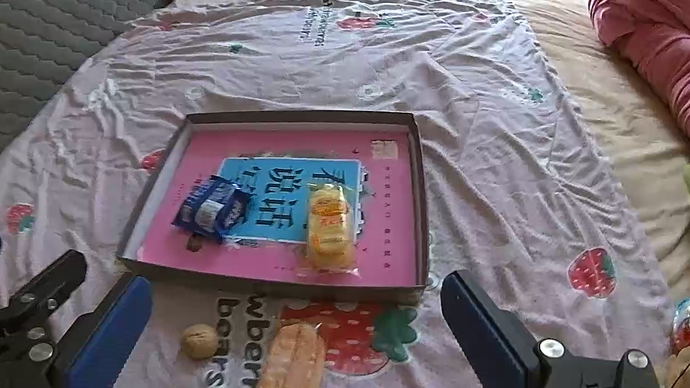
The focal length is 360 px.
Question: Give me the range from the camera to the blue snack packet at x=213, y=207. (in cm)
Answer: Somewhere near 35.4 cm.

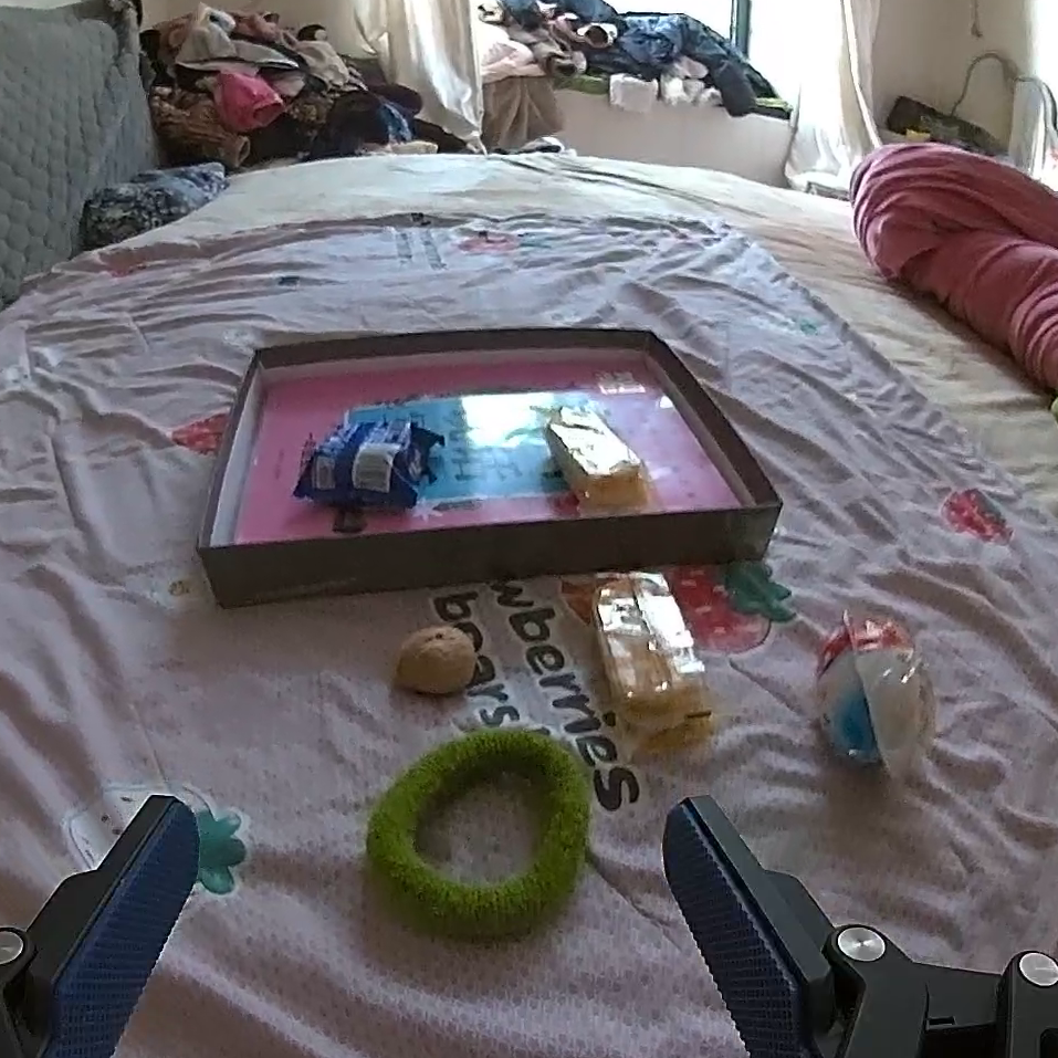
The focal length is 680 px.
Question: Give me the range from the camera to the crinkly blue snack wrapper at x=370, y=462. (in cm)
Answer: Somewhere near 36.1 cm.

